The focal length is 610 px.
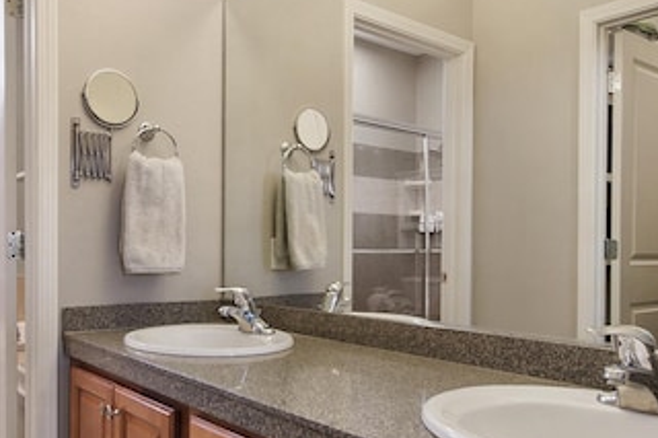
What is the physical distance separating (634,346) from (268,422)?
1.94 feet

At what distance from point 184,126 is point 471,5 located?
0.98 meters

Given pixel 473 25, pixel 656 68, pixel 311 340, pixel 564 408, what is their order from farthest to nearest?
pixel 311 340, pixel 473 25, pixel 656 68, pixel 564 408

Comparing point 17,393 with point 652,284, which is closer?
point 652,284

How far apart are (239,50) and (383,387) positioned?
135cm

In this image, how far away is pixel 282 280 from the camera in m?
2.00

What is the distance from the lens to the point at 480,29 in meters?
1.47

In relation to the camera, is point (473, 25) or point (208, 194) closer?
point (473, 25)

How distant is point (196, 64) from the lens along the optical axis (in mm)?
2041

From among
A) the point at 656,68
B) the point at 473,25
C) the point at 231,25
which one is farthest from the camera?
the point at 231,25

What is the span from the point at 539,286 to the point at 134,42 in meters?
1.38

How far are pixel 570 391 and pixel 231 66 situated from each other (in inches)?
59.4

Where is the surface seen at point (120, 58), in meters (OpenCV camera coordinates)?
(-0.65, -0.49, 1.85)

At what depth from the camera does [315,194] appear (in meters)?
1.95

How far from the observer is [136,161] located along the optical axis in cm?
181

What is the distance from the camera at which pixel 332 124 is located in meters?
1.90

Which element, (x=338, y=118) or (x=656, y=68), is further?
(x=338, y=118)

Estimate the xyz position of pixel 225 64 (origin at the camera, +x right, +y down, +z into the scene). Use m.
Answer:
(-0.37, -0.53, 2.11)

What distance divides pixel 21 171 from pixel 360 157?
1071mm

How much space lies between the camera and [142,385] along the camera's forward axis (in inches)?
53.1

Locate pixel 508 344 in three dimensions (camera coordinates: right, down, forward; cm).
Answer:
(38, 27, 134)

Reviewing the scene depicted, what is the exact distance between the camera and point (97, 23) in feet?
5.94

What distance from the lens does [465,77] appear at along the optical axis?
4.94 feet
